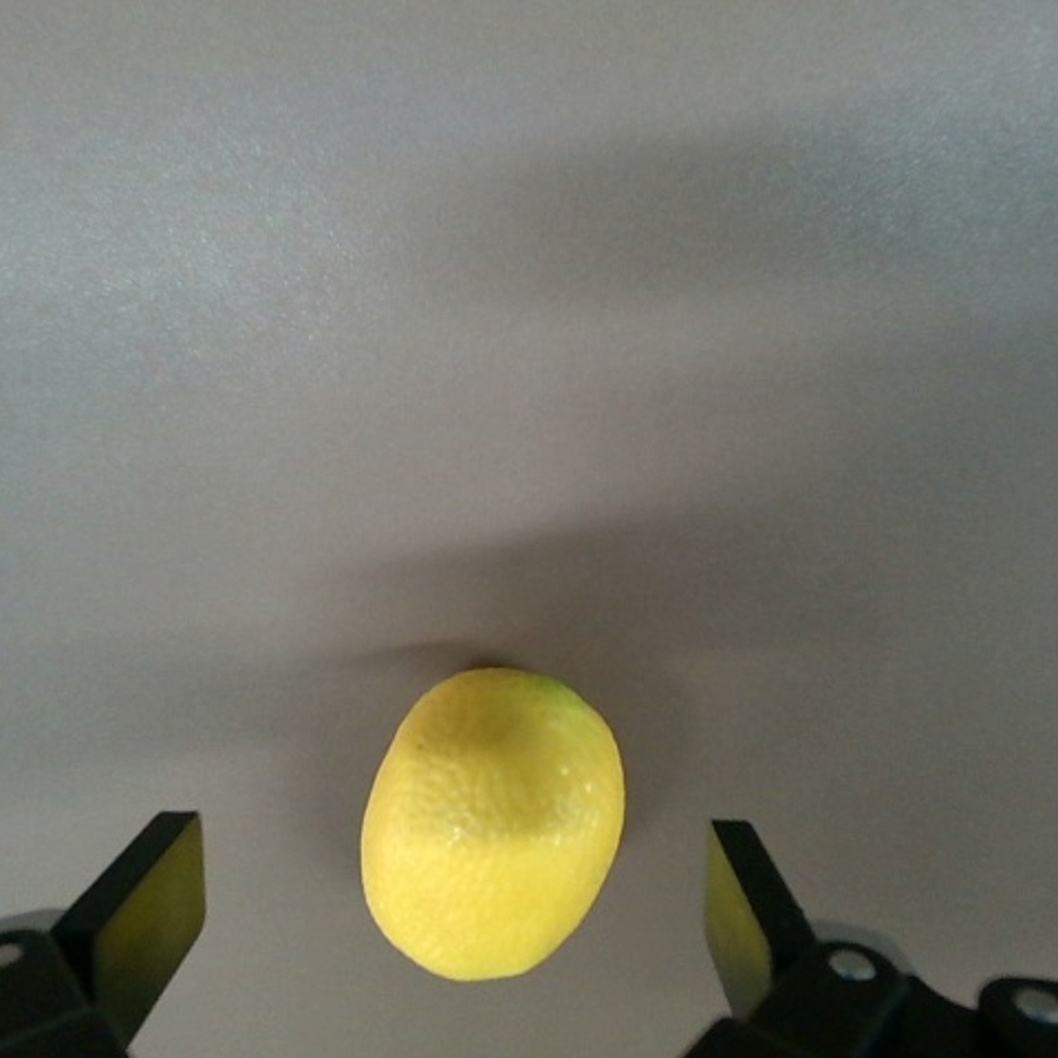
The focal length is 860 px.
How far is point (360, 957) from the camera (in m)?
0.267
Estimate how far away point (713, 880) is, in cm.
14.6
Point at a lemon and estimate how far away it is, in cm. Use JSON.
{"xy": [494, 821], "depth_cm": 18.5}
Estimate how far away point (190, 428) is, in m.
0.214
